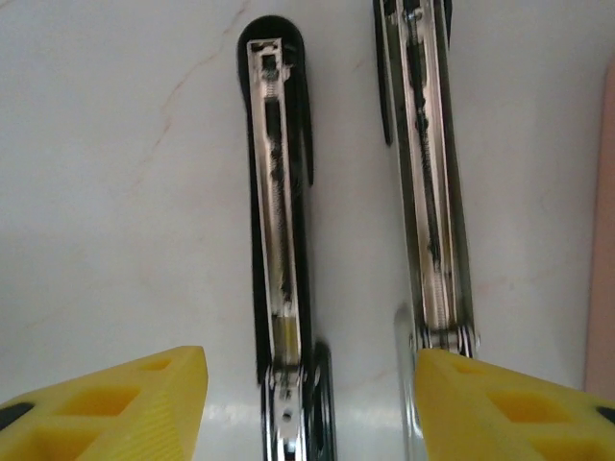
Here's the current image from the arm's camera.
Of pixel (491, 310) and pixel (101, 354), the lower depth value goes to pixel (491, 310).
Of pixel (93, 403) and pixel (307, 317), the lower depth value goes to pixel (93, 403).
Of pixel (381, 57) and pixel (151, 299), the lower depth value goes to pixel (381, 57).
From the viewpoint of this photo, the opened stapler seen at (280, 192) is 5.8 in away.
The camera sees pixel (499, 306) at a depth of 6.4 in.
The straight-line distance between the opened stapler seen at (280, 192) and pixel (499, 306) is 4.2 in.
